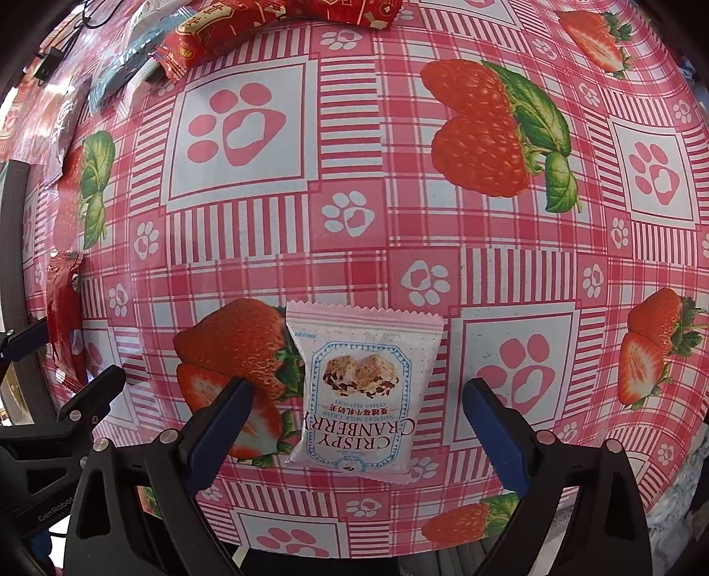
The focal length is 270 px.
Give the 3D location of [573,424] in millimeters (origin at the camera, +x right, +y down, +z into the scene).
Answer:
(162, 91, 142)

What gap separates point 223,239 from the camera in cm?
12.3

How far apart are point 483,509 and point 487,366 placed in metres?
0.13

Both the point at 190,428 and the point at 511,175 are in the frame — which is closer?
the point at 190,428

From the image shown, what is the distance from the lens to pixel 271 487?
14.7 centimetres

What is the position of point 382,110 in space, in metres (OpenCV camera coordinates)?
(0.013, -0.097, 0.114)

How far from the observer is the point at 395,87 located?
111mm

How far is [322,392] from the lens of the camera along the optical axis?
0.370 ft

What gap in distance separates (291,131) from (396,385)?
0.431 ft

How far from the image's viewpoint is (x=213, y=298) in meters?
0.13

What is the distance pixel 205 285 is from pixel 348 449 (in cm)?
10.8

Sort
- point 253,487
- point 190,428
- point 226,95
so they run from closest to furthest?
point 190,428 < point 226,95 < point 253,487

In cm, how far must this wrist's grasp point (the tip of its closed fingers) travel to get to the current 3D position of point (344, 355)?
2.1

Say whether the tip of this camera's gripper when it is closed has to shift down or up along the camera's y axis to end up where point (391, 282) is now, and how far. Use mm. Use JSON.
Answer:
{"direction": "up", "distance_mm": 46}

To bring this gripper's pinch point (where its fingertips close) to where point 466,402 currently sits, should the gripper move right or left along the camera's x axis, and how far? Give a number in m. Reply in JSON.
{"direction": "right", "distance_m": 0.055}

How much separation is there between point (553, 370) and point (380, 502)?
141 millimetres

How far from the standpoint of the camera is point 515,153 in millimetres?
116

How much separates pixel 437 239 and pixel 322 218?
0.181 feet

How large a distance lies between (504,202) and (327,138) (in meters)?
0.10

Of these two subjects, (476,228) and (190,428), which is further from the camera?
(476,228)

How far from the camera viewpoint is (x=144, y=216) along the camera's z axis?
0.12 meters

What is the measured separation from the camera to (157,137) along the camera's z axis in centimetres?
11.1

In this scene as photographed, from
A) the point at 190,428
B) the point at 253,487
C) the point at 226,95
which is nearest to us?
the point at 190,428

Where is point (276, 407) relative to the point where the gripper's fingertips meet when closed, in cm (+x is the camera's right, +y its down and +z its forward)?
(-4.4, 2.0, 0.7)

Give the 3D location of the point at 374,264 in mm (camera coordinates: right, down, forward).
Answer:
(8, -18, 126)

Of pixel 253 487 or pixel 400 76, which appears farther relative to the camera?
pixel 253 487

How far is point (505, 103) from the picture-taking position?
111 millimetres
